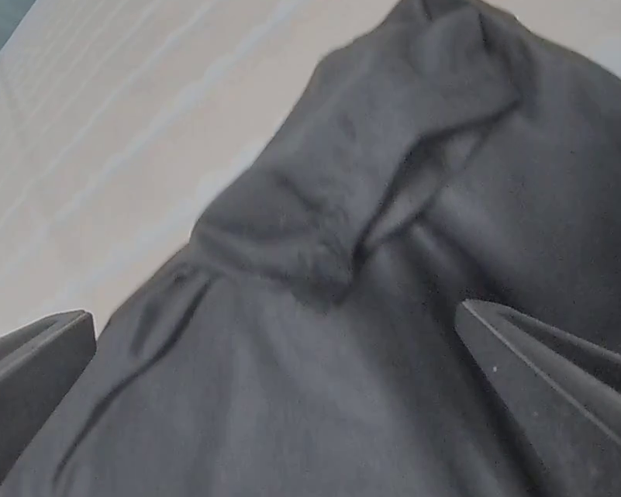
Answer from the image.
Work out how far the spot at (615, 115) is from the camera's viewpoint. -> 103 millimeters
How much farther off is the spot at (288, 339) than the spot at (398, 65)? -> 52 millimeters
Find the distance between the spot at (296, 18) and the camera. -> 196 millimeters
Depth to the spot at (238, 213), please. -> 161 millimeters
